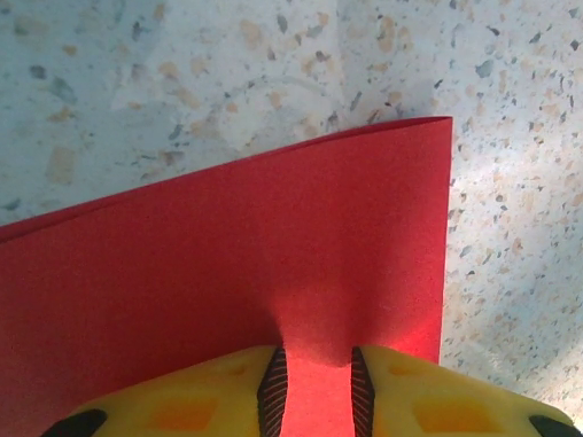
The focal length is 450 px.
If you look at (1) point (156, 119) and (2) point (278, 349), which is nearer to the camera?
(1) point (156, 119)

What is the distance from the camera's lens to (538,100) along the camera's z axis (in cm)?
9.7

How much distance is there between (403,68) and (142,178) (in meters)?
0.048

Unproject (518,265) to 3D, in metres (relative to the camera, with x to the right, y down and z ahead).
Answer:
(0.062, 0.013, 0.120)

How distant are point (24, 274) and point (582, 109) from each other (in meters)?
0.121

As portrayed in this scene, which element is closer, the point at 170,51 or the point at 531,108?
the point at 170,51

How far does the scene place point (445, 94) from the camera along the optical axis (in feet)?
0.277

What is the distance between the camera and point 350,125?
7.8 centimetres

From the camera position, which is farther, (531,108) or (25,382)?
(531,108)

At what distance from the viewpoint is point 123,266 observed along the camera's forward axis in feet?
0.225

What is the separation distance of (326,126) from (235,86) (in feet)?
0.058

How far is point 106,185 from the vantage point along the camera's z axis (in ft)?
0.211

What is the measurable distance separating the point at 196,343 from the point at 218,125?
0.127 feet

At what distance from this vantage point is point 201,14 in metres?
0.060

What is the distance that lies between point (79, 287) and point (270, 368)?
0.034 metres

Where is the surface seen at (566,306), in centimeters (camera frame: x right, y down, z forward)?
(9.0, 2.9, 14.3)

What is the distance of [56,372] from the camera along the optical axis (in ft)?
0.235

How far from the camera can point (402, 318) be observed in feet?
0.336

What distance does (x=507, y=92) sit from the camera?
9.2 cm

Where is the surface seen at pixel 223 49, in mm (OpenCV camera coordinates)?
(-10, -24, 64)

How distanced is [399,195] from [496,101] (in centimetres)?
3.0
